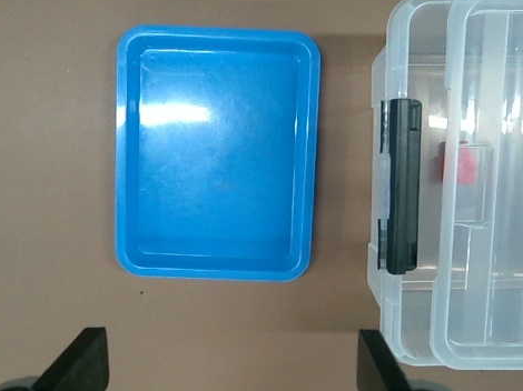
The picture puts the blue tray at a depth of 597 millimetres.
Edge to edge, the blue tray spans 265 millimetres.
